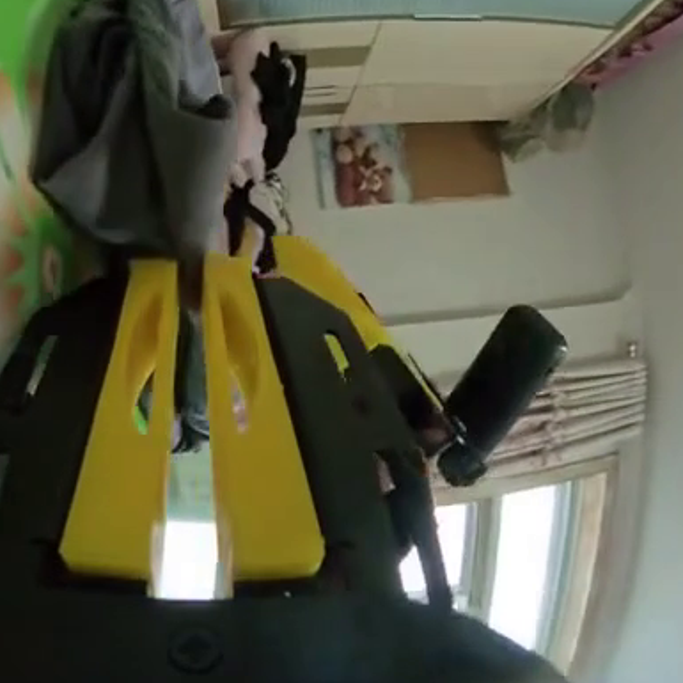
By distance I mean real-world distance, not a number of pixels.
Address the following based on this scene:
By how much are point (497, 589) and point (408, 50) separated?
320.5 cm

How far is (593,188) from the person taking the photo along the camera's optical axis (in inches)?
117.77

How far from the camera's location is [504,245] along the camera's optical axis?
287.8 cm

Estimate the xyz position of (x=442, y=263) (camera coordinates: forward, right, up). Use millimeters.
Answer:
(2788, 568, 411)

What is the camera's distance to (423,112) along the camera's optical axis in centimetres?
235.7

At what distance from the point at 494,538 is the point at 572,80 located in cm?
256.7

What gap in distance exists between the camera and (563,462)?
9.120 ft

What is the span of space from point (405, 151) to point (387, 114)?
40.1 centimetres

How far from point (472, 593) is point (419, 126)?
2.881m

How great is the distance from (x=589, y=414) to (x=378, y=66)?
2122 mm

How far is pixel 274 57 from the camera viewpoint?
1.414m

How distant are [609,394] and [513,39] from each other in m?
1.967

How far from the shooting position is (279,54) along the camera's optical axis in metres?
1.449

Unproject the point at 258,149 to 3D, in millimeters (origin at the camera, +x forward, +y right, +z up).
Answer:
(1435, -233, 578)

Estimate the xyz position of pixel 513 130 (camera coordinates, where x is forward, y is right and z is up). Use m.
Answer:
(2.626, 1.015, 1.102)

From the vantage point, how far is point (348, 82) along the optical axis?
1898mm

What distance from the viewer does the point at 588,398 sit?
8.945 feet

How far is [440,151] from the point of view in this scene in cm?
276.3
